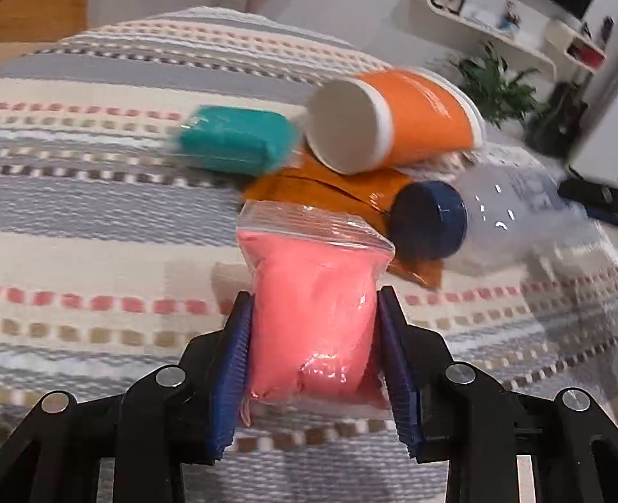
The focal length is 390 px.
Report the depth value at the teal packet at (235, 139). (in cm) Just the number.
17.8

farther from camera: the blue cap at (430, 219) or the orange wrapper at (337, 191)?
orange wrapper

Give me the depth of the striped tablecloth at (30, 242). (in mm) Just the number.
139

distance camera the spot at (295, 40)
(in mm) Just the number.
325

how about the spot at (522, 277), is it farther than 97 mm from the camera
yes

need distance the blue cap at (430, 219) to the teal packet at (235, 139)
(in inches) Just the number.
3.9

